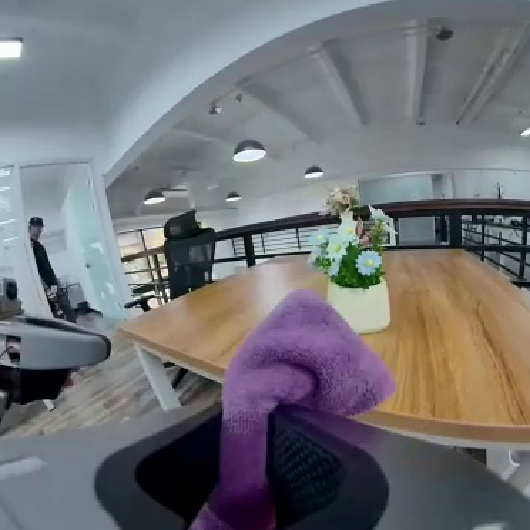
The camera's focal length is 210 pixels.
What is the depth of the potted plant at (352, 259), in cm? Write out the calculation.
Actual size ≈ 12.3 cm
Opposite edges: (308, 259), (382, 260)
Size in the image = √((382 − 308)² + (260 − 259)²) = 74 px
Distance from the camera = focal length × actual size / size in the image = 210 × 12.3 / 74 = 34.9 cm
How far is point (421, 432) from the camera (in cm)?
16.8
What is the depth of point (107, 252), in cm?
257.2
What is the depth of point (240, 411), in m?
0.09
